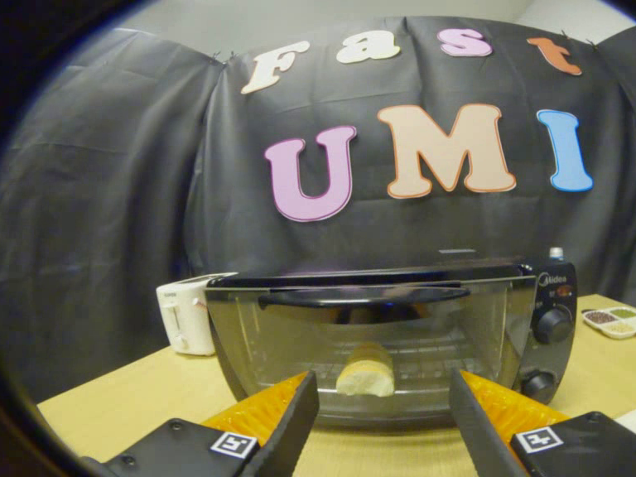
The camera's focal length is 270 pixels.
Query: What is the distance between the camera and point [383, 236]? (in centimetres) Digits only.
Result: 68.8
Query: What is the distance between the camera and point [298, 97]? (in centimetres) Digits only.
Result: 80.2
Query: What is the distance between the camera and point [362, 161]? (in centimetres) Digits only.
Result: 70.5
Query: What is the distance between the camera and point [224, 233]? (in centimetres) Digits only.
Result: 88.7
